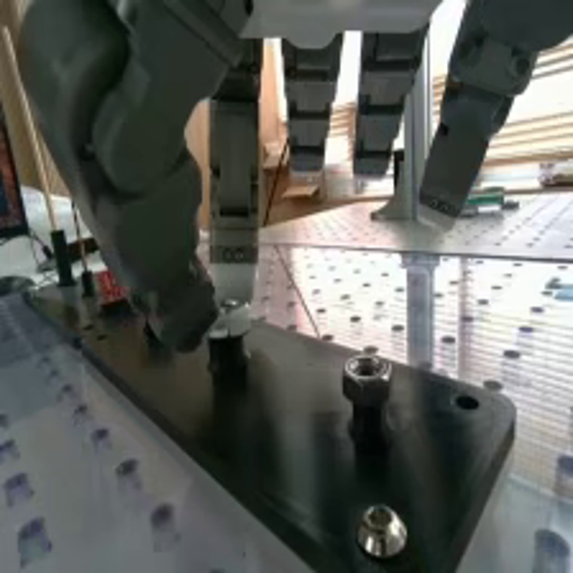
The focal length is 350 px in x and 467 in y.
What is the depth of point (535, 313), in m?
0.17
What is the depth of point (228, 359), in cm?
13.9
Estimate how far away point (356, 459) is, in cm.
9.1
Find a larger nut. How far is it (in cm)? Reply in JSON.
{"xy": [367, 379], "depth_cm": 9.2}
